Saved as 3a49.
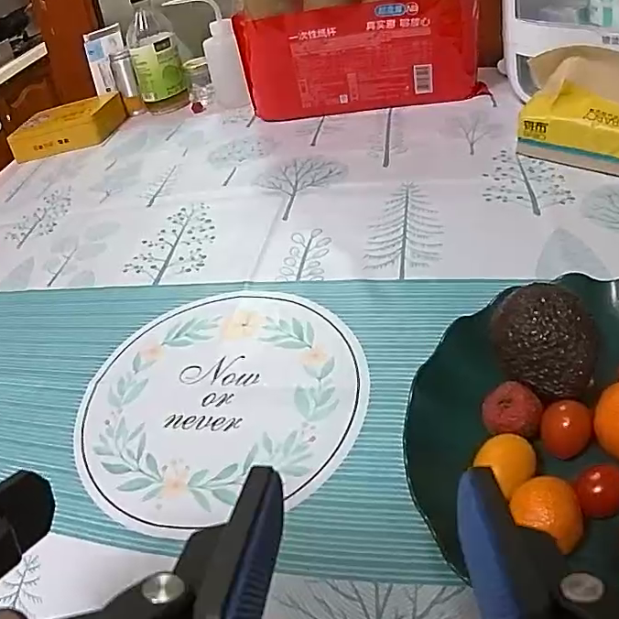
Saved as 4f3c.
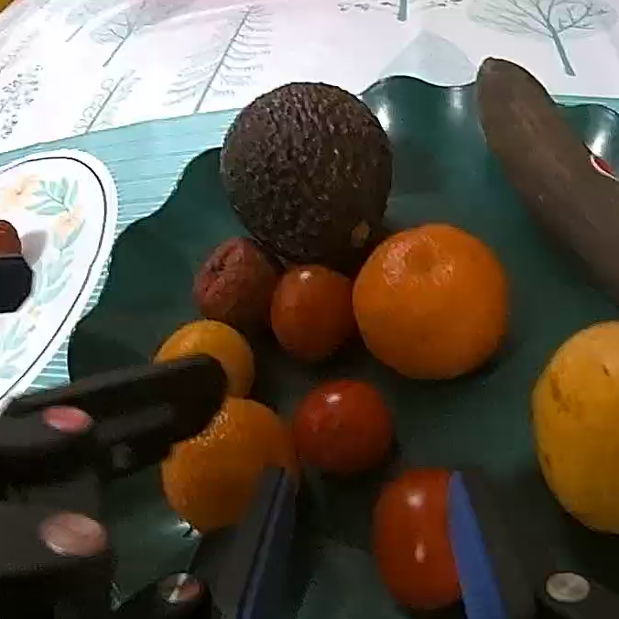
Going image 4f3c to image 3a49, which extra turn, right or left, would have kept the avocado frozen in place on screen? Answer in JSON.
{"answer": "right"}

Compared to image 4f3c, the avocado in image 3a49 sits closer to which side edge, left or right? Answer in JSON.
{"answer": "right"}

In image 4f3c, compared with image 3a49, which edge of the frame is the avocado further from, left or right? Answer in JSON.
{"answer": "right"}

